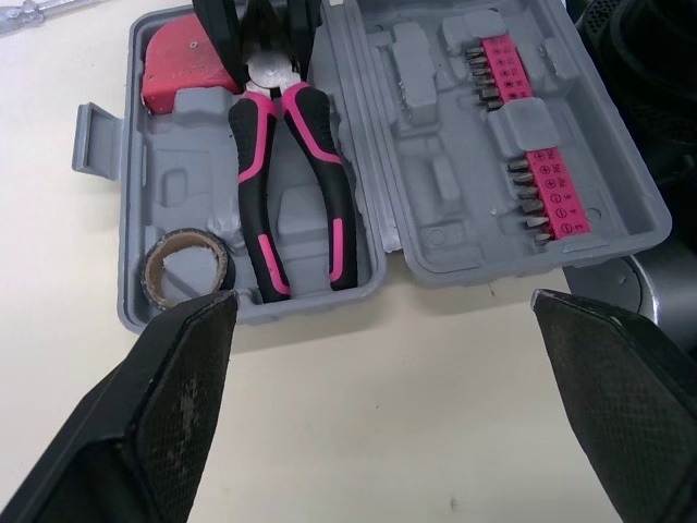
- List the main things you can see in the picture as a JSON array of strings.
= ["grey plastic tool case", "pliers with black and pink handles", "roll of black tape", "red object in the case", "screwdriver bits in pink holders", "black gripper fingers", "pale table"]
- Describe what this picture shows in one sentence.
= An open grey tool case on a pale table holds black and pink pliers, a roll of tape, a red object and screwdriver bits in pink holders, with two black gripper fingers in the foreground.
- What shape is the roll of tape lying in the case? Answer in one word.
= Round
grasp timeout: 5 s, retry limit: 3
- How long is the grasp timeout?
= The grasp timeout is 5 s.
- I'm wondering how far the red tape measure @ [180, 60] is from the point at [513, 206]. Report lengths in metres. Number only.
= 0.197
